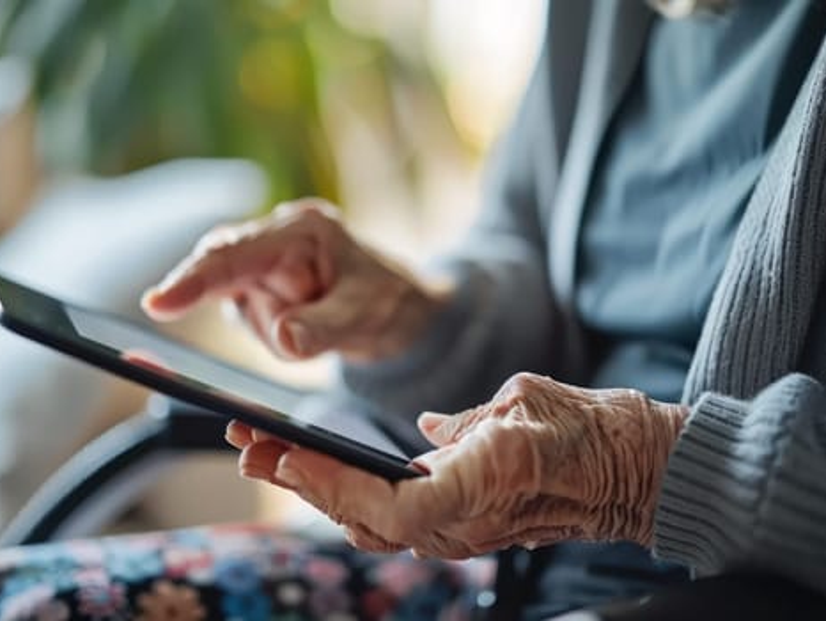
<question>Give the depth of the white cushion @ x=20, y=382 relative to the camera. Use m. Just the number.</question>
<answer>1.85</answer>
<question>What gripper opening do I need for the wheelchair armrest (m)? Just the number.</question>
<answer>0.04</answer>
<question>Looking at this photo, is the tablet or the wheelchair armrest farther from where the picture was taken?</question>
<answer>wheelchair armrest</answer>
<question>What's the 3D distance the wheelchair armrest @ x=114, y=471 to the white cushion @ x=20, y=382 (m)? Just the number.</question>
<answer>0.46</answer>
